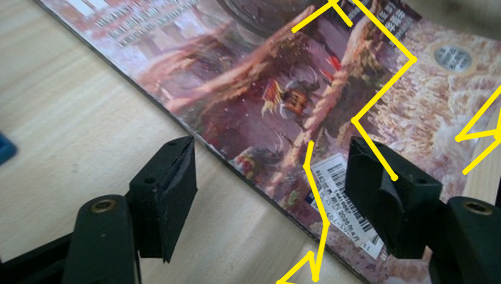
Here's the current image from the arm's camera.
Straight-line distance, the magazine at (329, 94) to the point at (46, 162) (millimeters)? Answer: 140
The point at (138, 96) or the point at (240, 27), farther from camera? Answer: point at (240, 27)
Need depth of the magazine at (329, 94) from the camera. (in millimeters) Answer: 143
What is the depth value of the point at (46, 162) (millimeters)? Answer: 107
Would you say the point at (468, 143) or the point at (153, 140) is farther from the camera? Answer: point at (468, 143)
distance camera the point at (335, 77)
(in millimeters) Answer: 149
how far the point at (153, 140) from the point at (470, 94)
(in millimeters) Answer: 201
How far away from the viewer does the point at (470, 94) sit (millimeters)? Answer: 169
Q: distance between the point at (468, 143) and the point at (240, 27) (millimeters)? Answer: 152
